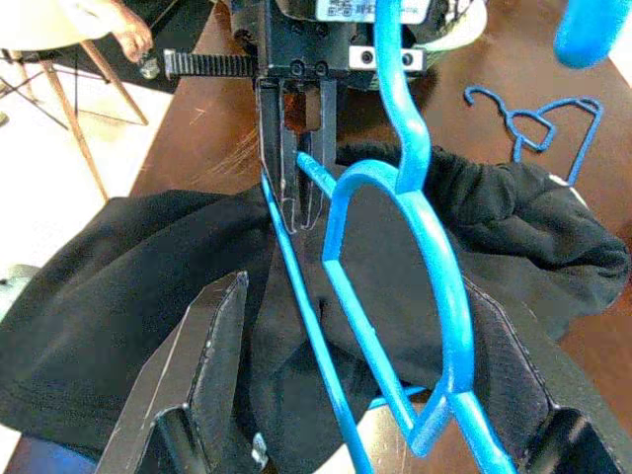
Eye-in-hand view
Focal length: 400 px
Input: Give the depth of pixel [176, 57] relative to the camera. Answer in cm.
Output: 18.6cm.
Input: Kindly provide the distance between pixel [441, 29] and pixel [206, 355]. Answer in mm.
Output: 423mm.
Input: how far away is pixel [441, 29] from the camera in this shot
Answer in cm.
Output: 40.2cm.
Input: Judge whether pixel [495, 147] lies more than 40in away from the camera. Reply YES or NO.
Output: NO.
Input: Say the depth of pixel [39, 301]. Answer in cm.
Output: 23.4cm.
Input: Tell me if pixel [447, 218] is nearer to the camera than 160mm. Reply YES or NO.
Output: NO.
